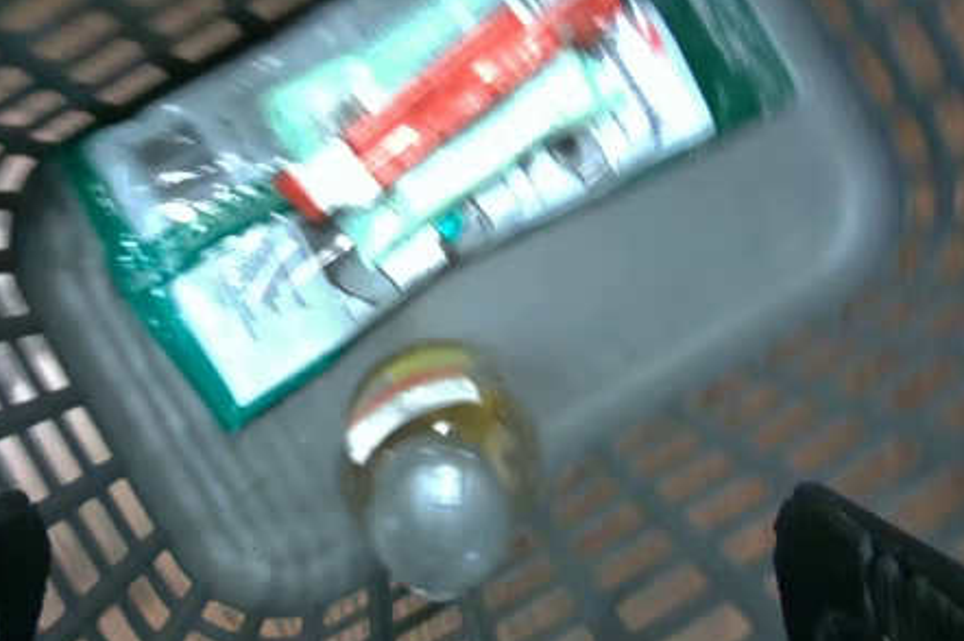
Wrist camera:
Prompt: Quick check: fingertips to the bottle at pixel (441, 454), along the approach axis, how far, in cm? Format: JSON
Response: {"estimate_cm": 5.2}

